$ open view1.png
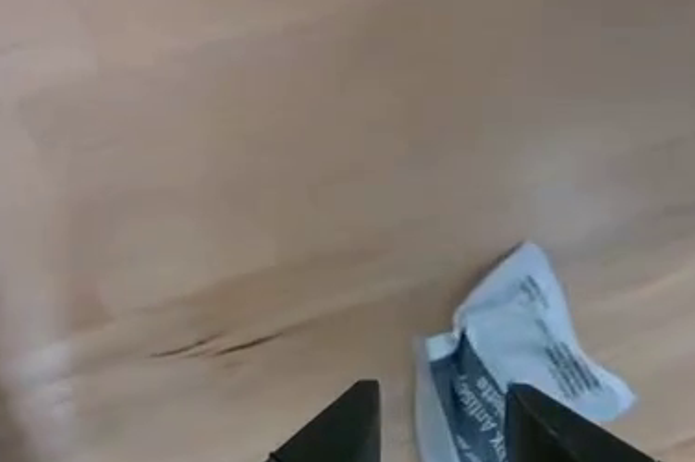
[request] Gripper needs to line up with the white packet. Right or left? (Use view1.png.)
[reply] Right
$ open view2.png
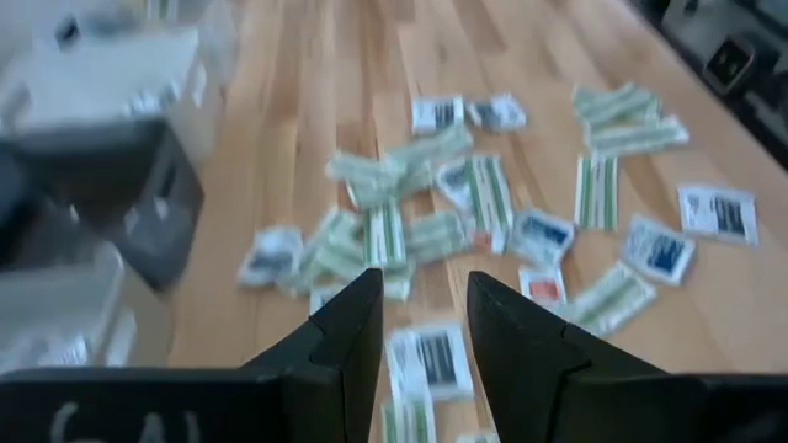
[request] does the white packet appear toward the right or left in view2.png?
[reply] Right
